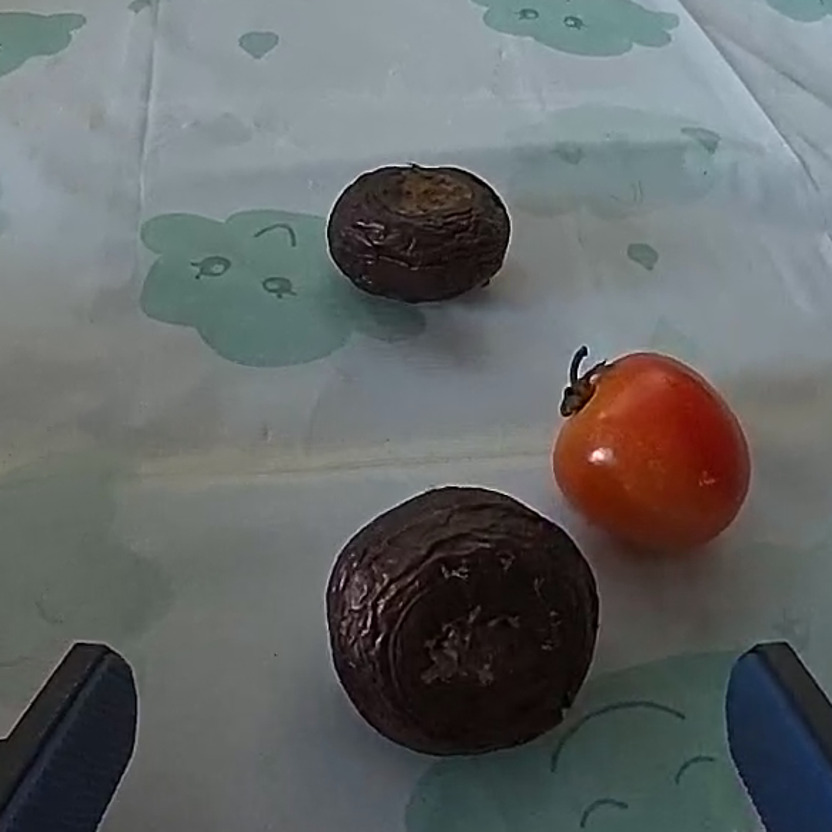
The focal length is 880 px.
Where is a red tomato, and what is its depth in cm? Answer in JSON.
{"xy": [649, 457], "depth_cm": 13.6}
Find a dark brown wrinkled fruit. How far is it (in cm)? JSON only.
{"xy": [458, 598], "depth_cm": 11.8}
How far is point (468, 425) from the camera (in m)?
0.166
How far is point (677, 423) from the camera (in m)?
0.137
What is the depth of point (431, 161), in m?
0.208
